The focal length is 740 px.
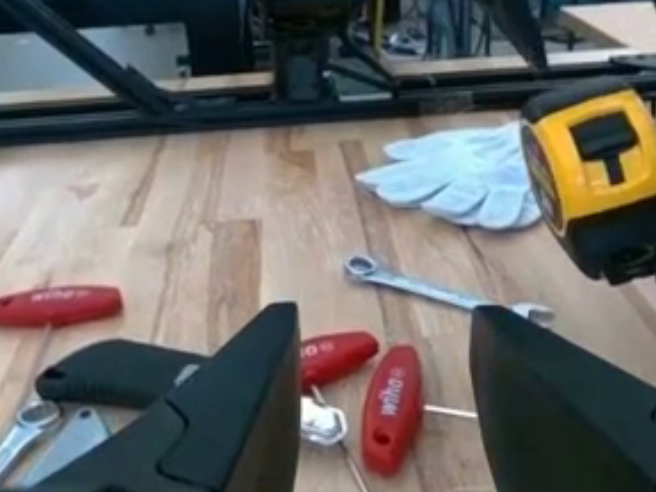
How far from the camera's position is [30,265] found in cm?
48.8

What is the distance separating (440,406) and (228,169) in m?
0.32

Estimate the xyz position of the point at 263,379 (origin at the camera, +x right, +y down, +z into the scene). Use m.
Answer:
(-0.007, 0.014, 0.078)

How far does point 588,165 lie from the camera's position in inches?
12.53

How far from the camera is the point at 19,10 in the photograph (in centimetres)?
63.5

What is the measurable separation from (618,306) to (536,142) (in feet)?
0.41

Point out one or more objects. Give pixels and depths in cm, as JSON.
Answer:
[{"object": "white glove", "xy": [449, 174], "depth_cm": 55.2}]

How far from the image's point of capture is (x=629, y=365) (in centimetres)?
36.8

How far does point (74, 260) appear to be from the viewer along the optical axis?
0.49 metres

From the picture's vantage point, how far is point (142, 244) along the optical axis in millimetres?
504

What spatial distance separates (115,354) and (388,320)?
147 millimetres

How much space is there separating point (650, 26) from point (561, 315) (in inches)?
31.70

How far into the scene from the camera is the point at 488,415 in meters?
0.10

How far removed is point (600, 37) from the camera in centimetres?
103.3

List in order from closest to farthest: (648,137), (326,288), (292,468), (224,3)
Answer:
(292,468) → (648,137) → (326,288) → (224,3)

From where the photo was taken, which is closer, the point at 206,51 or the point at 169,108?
the point at 169,108

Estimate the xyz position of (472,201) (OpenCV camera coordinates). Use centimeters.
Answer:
(10.0, -3.1, 51.0)

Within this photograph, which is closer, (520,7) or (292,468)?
(292,468)
